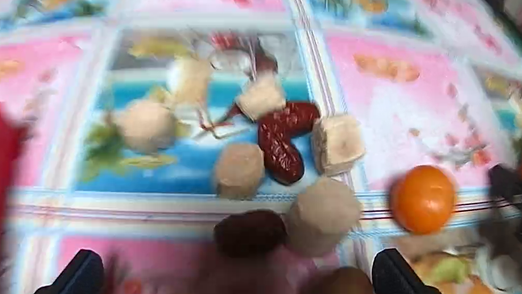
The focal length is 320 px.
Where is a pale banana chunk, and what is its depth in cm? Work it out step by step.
Location: (264, 96)
Edge pixels: (239, 107), (281, 87)
Span in pixels = √((281 − 239)² + (107 − 87)²) = 47 px
Actual span ≈ 2.2 cm
Depth = focal length × actual span / span in pixels = 320 × 2.2 / 47 = 15.0 cm
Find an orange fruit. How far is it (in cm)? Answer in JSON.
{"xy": [422, 201], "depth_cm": 12.1}
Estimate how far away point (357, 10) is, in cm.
24.0
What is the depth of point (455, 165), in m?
0.160
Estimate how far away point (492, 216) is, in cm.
14.2
